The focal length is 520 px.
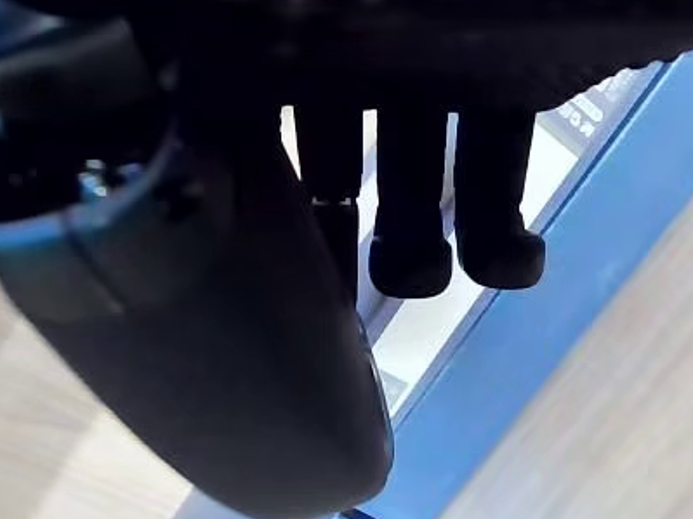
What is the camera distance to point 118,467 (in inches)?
17.53

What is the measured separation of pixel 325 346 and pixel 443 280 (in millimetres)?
59

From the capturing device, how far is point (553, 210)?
15.9 centimetres

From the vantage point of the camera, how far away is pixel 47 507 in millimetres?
456

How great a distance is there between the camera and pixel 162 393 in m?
0.068

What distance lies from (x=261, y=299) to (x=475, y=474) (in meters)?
0.160

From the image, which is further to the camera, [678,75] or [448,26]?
[678,75]

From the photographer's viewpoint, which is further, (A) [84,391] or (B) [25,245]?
(A) [84,391]

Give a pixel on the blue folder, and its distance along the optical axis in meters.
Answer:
(633,231), 0.163 meters

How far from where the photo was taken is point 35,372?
0.424m

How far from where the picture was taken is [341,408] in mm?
85

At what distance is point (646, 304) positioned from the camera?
0.532 feet

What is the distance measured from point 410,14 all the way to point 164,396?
53mm

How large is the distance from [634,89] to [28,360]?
1.455ft

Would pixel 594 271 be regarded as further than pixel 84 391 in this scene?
No

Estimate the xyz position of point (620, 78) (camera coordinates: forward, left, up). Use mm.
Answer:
(152, -83, 55)

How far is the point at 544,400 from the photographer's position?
0.180 m

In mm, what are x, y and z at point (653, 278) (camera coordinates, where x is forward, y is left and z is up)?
(164, -99, -6)
